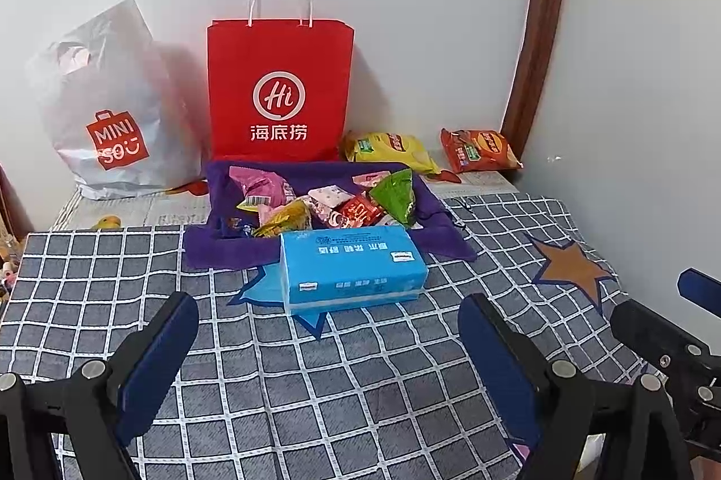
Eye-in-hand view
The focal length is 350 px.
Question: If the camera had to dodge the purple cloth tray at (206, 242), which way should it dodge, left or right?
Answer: right

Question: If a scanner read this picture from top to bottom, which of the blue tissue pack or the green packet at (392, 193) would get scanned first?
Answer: the green packet

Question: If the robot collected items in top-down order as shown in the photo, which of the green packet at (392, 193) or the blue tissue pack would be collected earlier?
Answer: the green packet

